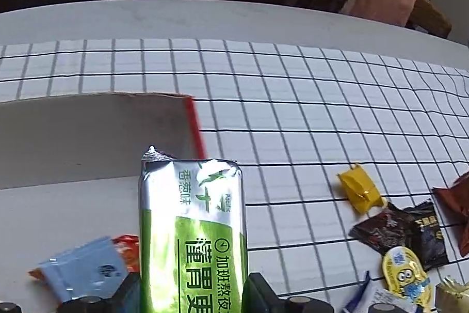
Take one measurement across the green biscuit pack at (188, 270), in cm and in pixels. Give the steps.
Actual span ≈ 3.9 cm
Opposite edges: (142, 271), (247, 270)
Span in the image = √((247 − 142)² + (271 − 270)²) = 105 px
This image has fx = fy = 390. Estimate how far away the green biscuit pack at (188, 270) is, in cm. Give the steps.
Depth = focal length × actual span ÷ span in the image = 390 × 3.9 ÷ 105 = 14.5 cm
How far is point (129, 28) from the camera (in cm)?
50.4
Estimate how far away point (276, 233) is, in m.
0.365
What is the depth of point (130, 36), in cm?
49.4
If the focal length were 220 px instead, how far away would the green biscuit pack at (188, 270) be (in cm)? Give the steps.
Depth = focal length × actual span ÷ span in the image = 220 × 3.9 ÷ 105 = 8.2 cm
